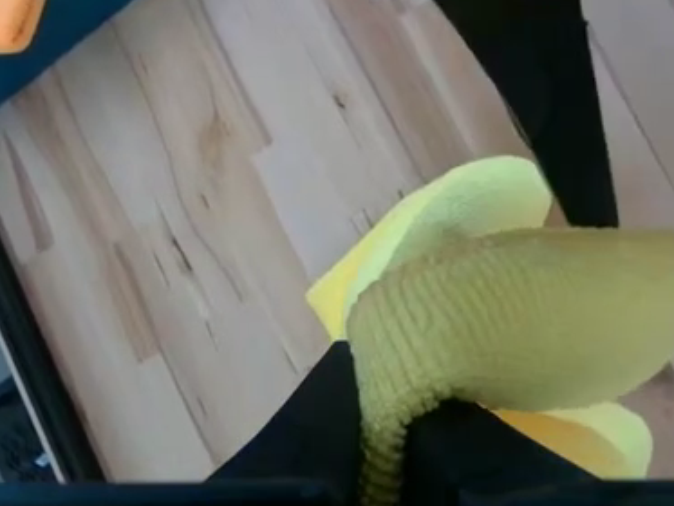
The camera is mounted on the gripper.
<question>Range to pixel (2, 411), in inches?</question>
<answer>31.7 inches</answer>
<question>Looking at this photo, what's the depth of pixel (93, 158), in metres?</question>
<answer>0.444 metres</answer>
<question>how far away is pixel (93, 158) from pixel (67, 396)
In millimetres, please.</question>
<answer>191 millimetres</answer>
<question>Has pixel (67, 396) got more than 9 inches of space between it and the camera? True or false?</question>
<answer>true</answer>
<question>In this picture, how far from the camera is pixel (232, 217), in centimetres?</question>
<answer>41.4 centimetres</answer>
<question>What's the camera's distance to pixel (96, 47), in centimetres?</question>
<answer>43.9 centimetres</answer>
